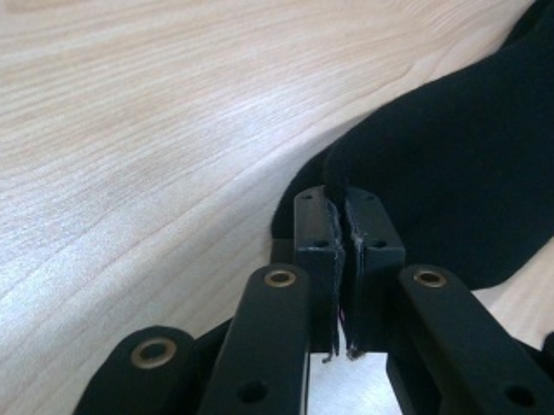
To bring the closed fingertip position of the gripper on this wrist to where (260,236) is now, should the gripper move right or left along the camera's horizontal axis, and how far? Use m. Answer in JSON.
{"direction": "left", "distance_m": 0.022}

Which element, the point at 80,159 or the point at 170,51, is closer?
the point at 80,159

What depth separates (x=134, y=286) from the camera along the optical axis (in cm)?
12.0

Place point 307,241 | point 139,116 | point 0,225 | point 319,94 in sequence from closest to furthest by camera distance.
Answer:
point 307,241
point 0,225
point 139,116
point 319,94

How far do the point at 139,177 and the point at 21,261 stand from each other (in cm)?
4.3

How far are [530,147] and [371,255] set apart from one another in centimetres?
14.6

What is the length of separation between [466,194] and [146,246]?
13.1cm

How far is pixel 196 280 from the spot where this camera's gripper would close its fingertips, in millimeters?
47

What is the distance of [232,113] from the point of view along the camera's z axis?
0.153 m

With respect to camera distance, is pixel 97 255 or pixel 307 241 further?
pixel 97 255

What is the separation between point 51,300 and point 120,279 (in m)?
0.019

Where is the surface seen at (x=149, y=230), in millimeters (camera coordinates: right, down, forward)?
(-42, 8, 128)

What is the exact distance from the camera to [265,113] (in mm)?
157

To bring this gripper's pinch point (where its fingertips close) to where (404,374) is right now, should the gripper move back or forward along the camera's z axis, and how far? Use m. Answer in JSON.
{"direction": "back", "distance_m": 0.041}

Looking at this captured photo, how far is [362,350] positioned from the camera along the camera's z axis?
0.275 feet

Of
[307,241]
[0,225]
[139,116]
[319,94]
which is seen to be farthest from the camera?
[319,94]

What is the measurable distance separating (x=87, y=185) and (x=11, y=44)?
0.211ft

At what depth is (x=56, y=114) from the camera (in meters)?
0.136

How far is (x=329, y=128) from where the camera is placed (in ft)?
0.530

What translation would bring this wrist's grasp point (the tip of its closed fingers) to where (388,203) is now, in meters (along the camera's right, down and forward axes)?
(0.028, -0.009, 0.032)

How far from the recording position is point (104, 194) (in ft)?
0.423

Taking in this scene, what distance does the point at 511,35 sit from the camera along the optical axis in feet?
0.713

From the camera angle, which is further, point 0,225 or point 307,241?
point 0,225

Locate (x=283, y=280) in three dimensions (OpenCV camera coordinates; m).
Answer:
(0.001, 0.015, 0.076)

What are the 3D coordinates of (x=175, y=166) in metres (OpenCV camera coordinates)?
(-0.037, -0.015, 0.139)

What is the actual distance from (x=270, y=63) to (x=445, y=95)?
82 millimetres

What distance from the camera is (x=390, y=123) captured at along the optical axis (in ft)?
0.519
